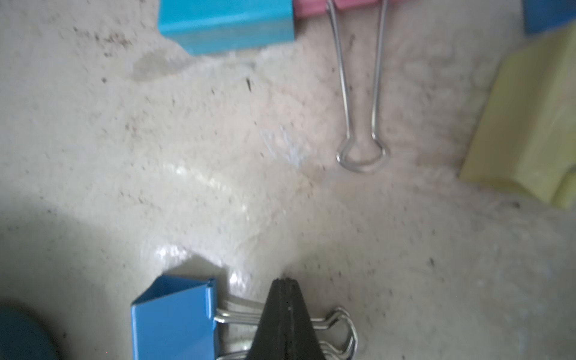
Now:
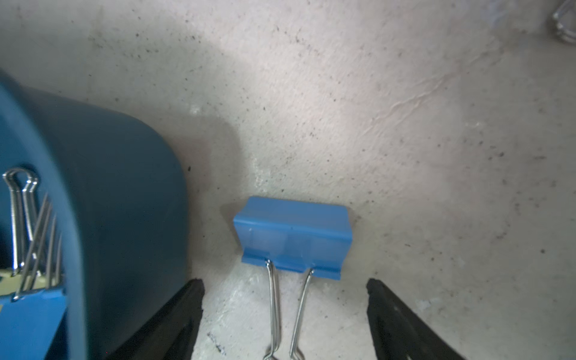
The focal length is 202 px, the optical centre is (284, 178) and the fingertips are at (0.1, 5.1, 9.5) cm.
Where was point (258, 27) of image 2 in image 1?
[105, 194]
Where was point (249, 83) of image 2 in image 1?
[106, 244]
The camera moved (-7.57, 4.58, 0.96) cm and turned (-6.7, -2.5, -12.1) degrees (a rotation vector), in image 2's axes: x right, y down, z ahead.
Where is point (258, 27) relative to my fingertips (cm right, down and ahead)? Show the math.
Match in image 1: (105, 194)
Lens distortion: small
Corrected for the turn = (105, 194) rotated by (6.7, 2.5, 12.1) degrees = (122, 134)
Disparity in x = 122 - 258 = -136 px
Pixels from centre = 122 - 284 = -162 px
Depth = (focal length * move right - pixels from centre * move ahead) / disparity = (202 * (-7.57) - (-162) * 0.96) / (-136) = (-1529.14 - (-155.52)) / (-136) = -1373.62 / (-136) = 10.1 cm
Right of the camera ≈ -1.3 cm
Down from the camera ≈ -7.1 cm
Offset = (right, down, depth) - fingertips = (-1.3, -7.1, 10.1) - (0.1, 5.1, 9.5) = (-1.4, -12.2, 0.6) cm
If I closed now, would that point be between the fingertips? no
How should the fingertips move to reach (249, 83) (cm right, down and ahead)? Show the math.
Match in image 1: (106, 244)
Lens distortion: small
Corrected for the turn = (106, 244) rotated by (6.7, 2.5, 12.1) degrees = (117, 182)
Disparity in x = 117 - 249 = -132 px
Pixels from centre = 117 - 284 = -167 px
Depth = (focal length * move right - pixels from centre * move ahead) / disparity = (202 * (-7.57) - (-167) * 0.96) / (-132) = (-1529.14 - (-160.32)) / (-132) = -1368.82 / (-132) = 10.4 cm
Right of the camera ≈ -1.8 cm
Down from the camera ≈ -4.6 cm
Offset = (right, down, depth) - fingertips = (-1.8, -4.6, 10.4) - (0.1, 5.1, 9.5) = (-1.9, -9.7, 0.9) cm
If I closed now, would that point be between the fingertips? no
